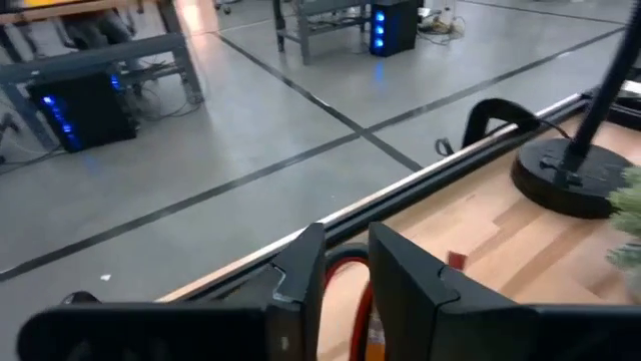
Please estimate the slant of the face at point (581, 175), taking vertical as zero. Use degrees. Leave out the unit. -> 86
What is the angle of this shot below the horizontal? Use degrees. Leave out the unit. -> 39
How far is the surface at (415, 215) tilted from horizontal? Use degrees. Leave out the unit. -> 0
